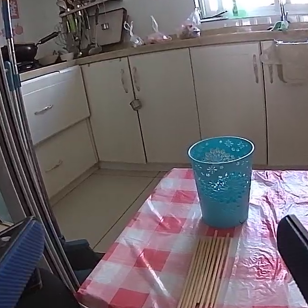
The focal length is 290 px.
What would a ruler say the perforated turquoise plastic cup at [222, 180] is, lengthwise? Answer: Looks like 7.7 inches.
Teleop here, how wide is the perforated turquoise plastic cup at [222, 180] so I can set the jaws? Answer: 4.2 inches or so.
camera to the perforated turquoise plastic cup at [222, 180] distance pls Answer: The depth is 20.2 inches.
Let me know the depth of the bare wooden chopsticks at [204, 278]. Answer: Roughly 17.2 inches.
